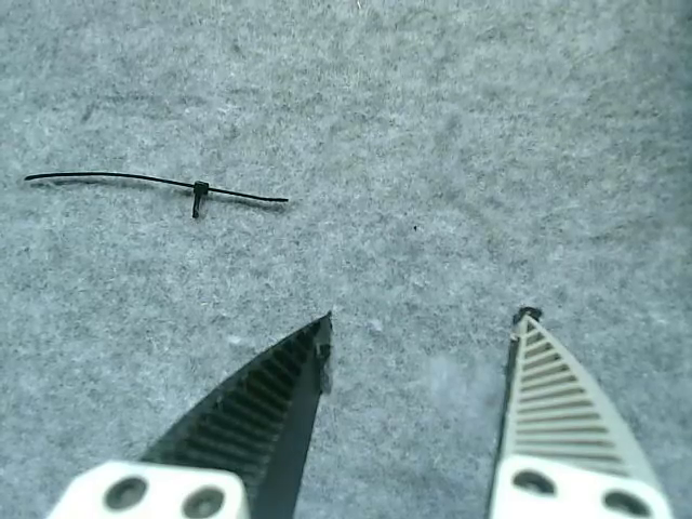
- So how far is the point at (185, 180) from the point at (47, 391) (m)?
- 0.098 m
- How far is the point at (633, 258) from me, looking through this camera (m)?
- 0.165 m
- 0.07 m — is the point at (401, 306) closer than that to the camera?
- nope
- Depth reading at the point at (381, 483) (m)?
- 0.169 m
- Roughly how far is the point at (350, 176) from the point at (633, 258) in the actual scene (m)?
- 0.101 m
- Report the depth value at the point at (320, 443). In m, please.
- 0.173 m
- Estimate how far from the lens the point at (47, 391) is. In m, please.
- 0.190 m
- What's the depth of the point at (350, 176) in this frame (m)?
- 0.182 m
